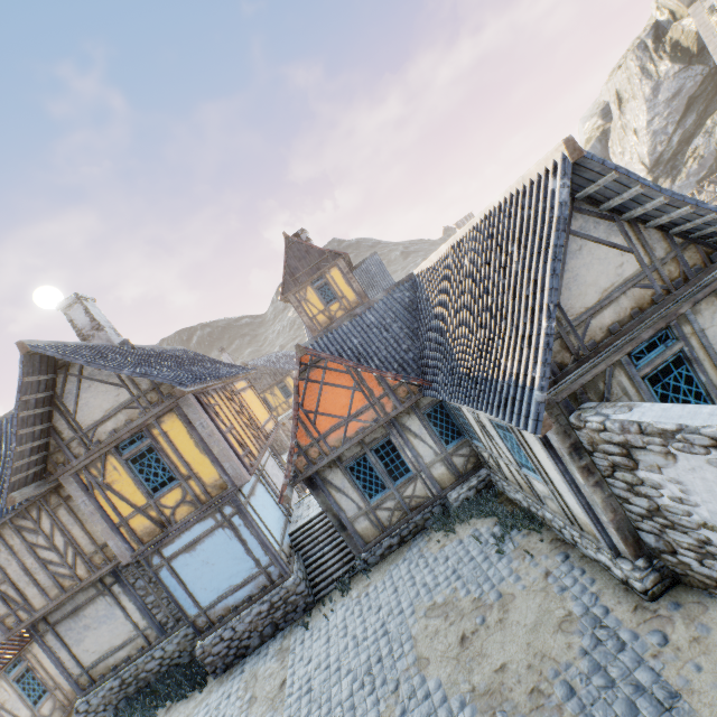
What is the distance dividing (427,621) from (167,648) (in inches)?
360

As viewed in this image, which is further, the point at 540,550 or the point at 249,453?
the point at 249,453

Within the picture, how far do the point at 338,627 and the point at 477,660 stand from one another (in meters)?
3.97

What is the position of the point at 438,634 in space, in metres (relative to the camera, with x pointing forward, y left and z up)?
(7.07, -1.58, -5.44)

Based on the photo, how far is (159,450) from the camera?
9.95 m

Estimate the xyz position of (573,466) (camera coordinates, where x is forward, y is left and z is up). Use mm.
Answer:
(5578, -3338, -1682)

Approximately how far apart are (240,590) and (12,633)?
685 centimetres

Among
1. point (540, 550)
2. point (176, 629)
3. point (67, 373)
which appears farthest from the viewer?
point (176, 629)

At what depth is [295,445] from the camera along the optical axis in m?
8.97

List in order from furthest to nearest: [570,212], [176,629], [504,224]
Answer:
[176,629] > [504,224] > [570,212]

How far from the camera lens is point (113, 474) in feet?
32.4

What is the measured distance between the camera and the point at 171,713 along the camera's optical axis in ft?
31.9

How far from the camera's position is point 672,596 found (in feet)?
17.5

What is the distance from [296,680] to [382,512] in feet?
13.8

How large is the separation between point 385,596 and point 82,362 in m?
9.41

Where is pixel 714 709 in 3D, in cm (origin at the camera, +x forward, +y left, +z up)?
(412, -409, -403)

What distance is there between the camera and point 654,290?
19.2 feet

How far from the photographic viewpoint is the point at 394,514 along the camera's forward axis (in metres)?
10.4

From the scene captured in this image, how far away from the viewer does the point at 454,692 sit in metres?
5.93

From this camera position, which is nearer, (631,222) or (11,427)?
(631,222)

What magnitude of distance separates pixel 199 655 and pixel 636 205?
46.7 ft

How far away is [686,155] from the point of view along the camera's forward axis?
102 ft
